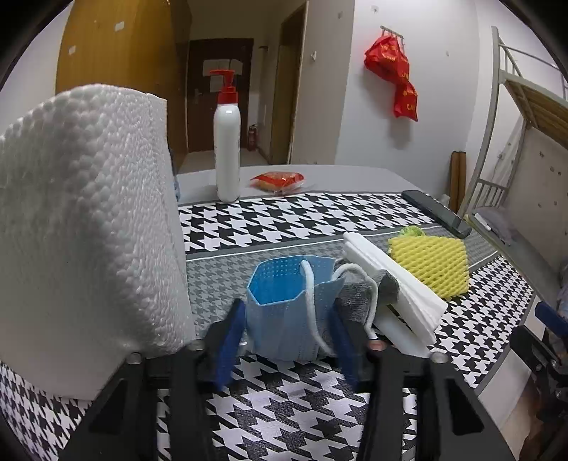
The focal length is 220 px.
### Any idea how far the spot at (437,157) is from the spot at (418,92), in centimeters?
roughly 67.6 centimeters

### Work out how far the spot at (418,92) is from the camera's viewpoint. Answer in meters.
I'd say 1.088 meters.

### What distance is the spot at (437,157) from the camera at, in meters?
I'd estimate 1.520 meters.

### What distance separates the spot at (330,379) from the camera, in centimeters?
I'd say 13.2 centimeters.

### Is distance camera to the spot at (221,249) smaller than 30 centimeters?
Yep

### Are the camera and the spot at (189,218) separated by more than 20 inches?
Nope

